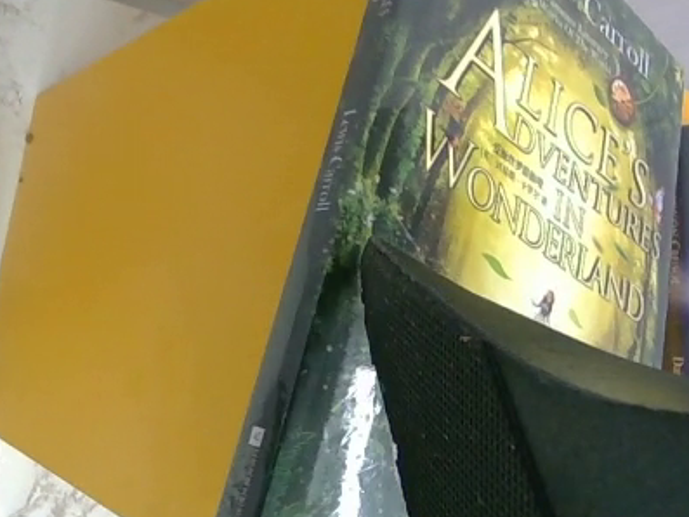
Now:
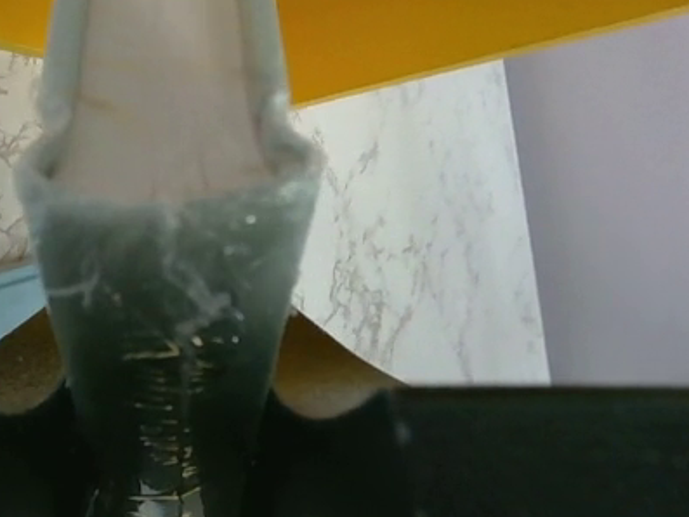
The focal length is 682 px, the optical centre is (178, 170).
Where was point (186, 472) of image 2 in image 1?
moved
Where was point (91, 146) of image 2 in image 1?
out of view
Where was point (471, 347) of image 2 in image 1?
out of view
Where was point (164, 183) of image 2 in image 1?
out of view
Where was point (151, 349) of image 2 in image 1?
moved
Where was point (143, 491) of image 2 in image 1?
moved
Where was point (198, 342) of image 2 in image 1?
moved
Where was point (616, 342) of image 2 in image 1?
out of view
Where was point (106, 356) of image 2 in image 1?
on the gripper
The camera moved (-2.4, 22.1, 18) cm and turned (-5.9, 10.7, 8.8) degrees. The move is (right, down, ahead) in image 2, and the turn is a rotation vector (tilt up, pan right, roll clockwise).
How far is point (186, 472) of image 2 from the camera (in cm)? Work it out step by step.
In image 1: it moved, so can't triangulate
Depth ≈ 8.1 cm
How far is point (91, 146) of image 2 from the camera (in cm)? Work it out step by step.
In image 1: out of view, so can't triangulate
Depth ≈ 6.3 cm
